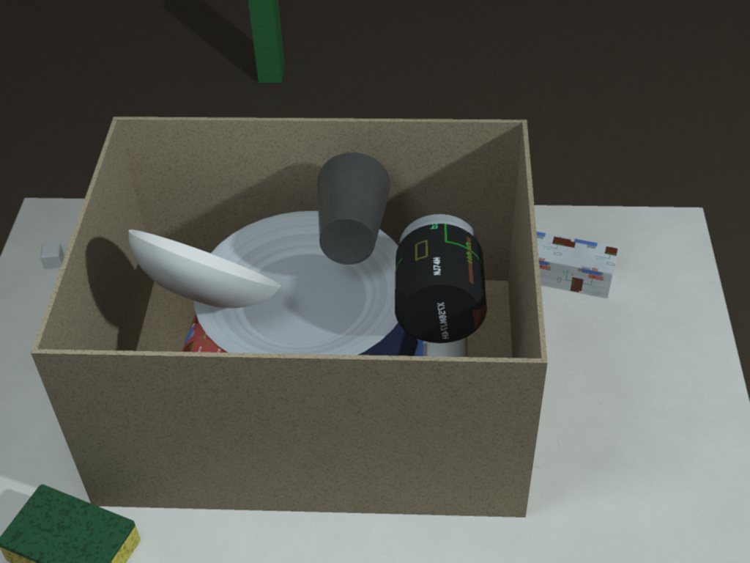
The real-world length of the jar at (439, 280) comes to approximately 116 mm.
Measured across, the jar at (439, 280) comes to 76 mm.
The nearer to the camera, of the cube at (52, 256) and the plate at (307, 294), is the plate.
The distance between the lens and the jar at (439, 280) is 890 mm.
The camera's distance to the bowl at (199, 275) comes out to 885 mm.
